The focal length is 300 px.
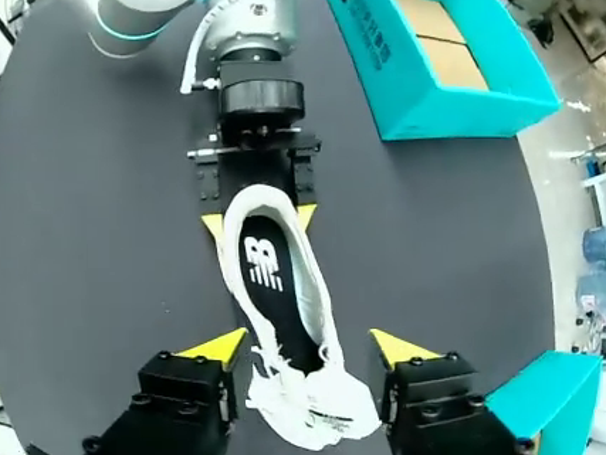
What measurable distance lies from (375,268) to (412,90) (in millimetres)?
217

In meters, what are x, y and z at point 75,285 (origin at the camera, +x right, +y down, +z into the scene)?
(-0.278, 0.072, 0.283)

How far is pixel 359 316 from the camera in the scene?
0.344m

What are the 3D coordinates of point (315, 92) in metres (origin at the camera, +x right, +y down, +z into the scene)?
(0.017, -0.186, 0.382)

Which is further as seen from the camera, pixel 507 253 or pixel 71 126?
pixel 507 253

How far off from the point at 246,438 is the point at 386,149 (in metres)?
0.419

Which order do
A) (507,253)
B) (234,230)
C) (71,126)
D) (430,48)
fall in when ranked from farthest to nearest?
1. (430,48)
2. (507,253)
3. (71,126)
4. (234,230)

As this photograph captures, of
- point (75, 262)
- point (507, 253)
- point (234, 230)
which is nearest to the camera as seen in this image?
point (234, 230)

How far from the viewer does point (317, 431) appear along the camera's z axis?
0.256 metres

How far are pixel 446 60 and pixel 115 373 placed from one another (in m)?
0.711

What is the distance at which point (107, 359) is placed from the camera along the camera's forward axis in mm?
277

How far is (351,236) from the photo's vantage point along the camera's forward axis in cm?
35.8

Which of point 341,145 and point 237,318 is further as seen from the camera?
point 341,145

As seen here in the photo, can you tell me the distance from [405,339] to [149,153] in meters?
0.399

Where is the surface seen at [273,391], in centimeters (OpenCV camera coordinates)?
(-3.0, 15.9, 25.6)

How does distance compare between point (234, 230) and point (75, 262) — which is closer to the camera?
point (234, 230)

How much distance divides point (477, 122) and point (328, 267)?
296 millimetres

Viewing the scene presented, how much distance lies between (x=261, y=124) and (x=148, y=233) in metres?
0.189

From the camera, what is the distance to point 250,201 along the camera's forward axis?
23.7 cm

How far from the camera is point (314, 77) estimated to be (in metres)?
0.387

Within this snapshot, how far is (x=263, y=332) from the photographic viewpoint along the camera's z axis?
0.842 feet

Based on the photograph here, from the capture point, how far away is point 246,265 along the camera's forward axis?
0.956 ft

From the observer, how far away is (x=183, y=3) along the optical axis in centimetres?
22.1
